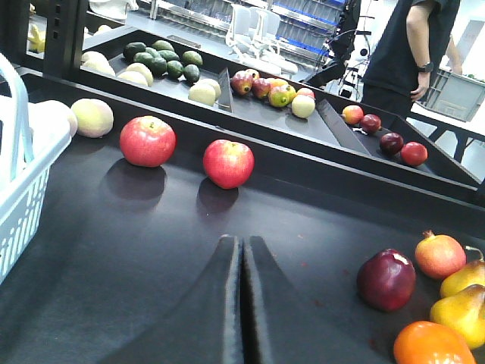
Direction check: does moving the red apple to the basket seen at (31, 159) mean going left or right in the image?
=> Left
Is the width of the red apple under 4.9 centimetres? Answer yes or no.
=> No
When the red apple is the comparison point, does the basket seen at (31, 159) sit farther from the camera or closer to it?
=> Closer
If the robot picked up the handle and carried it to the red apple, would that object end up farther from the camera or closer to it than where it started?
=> Farther
